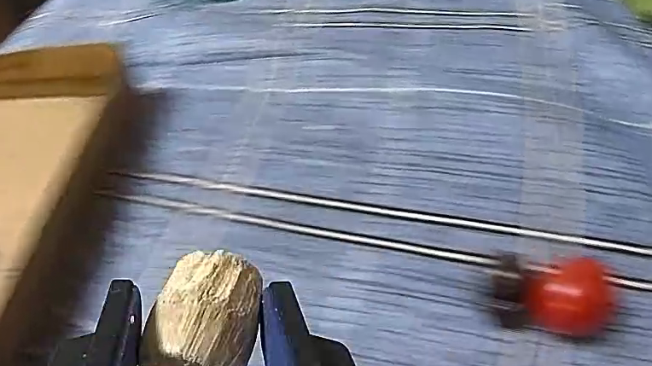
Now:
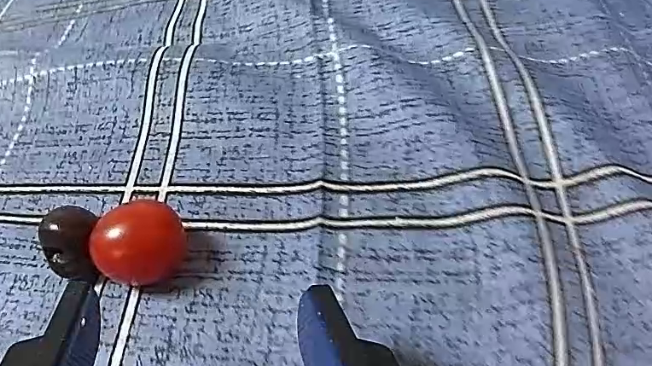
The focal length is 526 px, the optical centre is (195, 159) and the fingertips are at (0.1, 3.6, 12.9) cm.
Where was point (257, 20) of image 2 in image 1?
[613, 75]
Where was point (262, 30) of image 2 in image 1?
[619, 87]
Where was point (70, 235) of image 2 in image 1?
[514, 281]
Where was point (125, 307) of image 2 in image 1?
[550, 354]
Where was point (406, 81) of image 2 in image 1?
out of view
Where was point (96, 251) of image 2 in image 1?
[547, 303]
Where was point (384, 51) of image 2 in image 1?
out of view
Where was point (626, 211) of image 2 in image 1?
out of view
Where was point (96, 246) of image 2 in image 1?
[547, 298]
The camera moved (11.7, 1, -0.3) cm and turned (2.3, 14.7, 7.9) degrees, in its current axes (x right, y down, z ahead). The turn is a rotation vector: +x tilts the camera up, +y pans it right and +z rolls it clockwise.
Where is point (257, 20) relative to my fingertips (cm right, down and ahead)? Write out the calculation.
Match in image 1: (613, 75)
Lens distortion: too large to triangulate
Depth by eye ~ 25.5 cm
Right of the camera ~ 3.1 cm
Down from the camera ~ -6.9 cm
Offset = (right, down, depth) - fingertips = (3.1, -6.9, 25.5) - (0.1, 3.6, 12.9) = (3.0, -10.5, 12.6) cm
Is that point where the fingertips would close? no
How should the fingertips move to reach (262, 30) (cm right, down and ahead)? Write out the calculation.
Match in image 1: (619, 87)
Lens distortion: too large to triangulate
Depth by eye ~ 25.2 cm
Right of the camera ~ 3.3 cm
Down from the camera ~ -6.4 cm
Offset = (right, down, depth) - fingertips = (3.3, -6.4, 25.2) - (0.1, 3.6, 12.9) = (3.2, -10.0, 12.3) cm
Is that point where the fingertips would close? no
